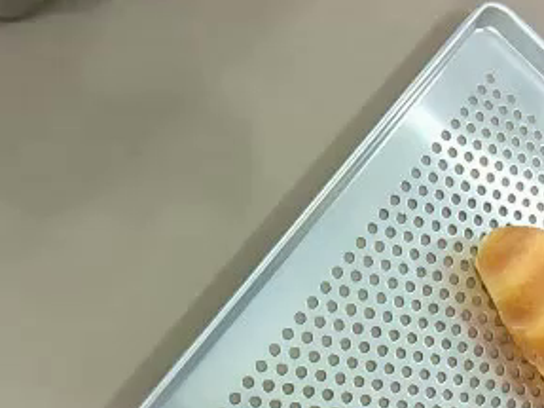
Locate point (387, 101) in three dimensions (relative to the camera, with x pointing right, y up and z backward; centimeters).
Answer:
(5.1, 4.5, -29.8)

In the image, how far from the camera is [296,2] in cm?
29.8

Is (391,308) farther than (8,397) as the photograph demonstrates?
Yes

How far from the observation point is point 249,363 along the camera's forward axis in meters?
0.259

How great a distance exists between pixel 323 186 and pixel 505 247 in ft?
0.258

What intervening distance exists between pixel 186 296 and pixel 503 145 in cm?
15.9

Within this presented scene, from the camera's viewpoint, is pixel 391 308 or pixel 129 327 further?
pixel 391 308

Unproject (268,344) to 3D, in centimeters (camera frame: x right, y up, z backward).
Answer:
(-0.1, -5.4, -26.2)

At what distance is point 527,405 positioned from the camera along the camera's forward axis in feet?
0.925

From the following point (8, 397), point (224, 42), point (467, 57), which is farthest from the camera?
point (467, 57)

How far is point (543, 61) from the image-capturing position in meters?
0.315

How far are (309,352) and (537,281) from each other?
95 mm

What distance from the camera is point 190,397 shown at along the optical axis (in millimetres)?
251

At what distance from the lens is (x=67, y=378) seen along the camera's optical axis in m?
0.244

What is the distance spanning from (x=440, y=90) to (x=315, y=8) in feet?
0.220

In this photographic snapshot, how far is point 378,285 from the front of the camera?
10.93 inches

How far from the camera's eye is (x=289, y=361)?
263 millimetres

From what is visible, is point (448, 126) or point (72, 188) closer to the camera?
point (72, 188)

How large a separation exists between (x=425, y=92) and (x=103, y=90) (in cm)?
14.0

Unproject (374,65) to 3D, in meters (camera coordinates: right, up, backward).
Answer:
(0.045, 0.062, -0.300)

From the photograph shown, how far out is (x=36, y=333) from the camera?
246mm

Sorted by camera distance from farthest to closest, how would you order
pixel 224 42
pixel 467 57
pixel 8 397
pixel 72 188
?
pixel 467 57
pixel 224 42
pixel 72 188
pixel 8 397
